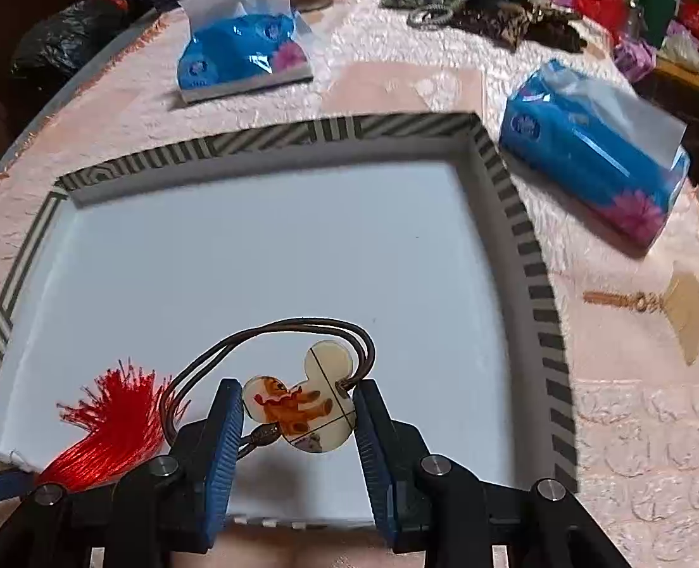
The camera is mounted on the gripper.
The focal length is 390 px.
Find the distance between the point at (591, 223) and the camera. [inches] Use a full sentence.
From where the picture was taken, the point at (591, 223) is about 8.8 in away.
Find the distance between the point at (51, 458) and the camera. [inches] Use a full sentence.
From where the picture was taken, the point at (51, 458) is about 6.5 in away.
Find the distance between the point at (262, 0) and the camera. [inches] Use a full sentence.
From where the picture was taken, the point at (262, 0) is about 11.6 in away.
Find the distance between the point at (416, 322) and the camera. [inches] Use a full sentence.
From where the picture was taken, the point at (416, 322) is about 7.8 in away.
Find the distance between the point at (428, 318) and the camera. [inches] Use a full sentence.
From where the picture was taken, the point at (428, 318) is about 7.8 in away.
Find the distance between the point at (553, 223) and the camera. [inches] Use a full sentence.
From where the picture was taken, the point at (553, 223) is about 8.9 in away.
